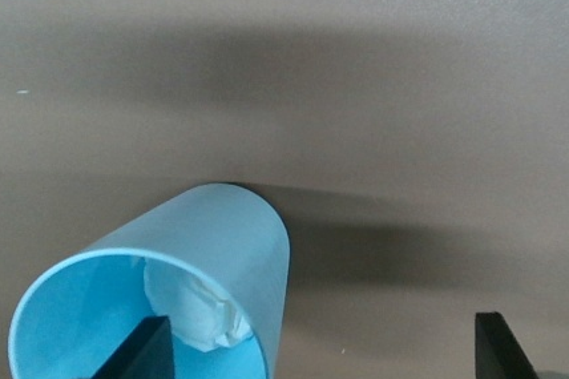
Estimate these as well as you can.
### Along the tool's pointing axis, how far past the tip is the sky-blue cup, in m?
0.009 metres

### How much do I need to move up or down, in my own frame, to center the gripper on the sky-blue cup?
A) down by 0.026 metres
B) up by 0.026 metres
B

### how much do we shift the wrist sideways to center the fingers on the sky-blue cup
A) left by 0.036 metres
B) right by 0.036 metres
A

